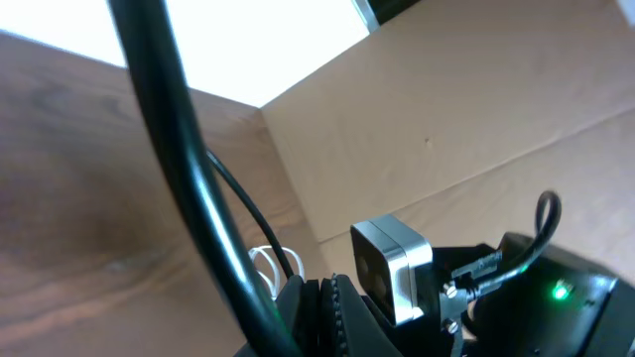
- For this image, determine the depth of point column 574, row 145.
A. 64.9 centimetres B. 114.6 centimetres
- A
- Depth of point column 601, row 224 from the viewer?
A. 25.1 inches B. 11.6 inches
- A
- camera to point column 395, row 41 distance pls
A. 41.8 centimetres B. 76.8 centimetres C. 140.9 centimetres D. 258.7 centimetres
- B
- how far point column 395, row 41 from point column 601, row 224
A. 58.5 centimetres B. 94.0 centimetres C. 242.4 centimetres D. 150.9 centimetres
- A
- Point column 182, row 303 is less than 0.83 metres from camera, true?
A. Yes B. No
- A
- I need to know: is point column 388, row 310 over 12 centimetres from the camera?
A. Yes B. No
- A
